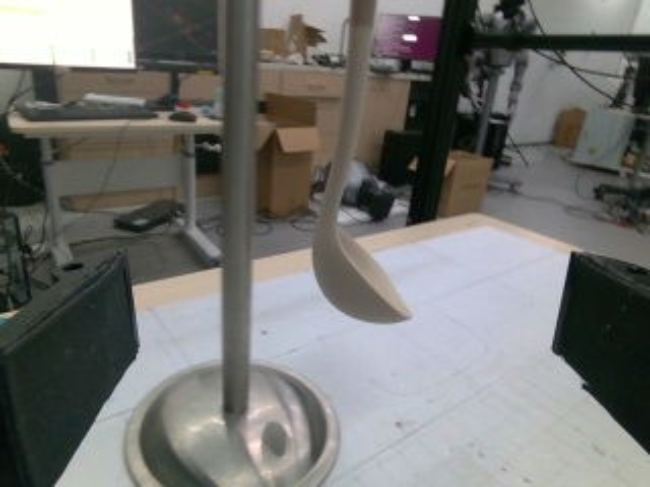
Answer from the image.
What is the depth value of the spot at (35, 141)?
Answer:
Roughly 2.18 m
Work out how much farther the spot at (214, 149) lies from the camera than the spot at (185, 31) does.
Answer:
Roughly 0.84 m
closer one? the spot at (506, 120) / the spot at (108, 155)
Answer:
The spot at (108, 155)
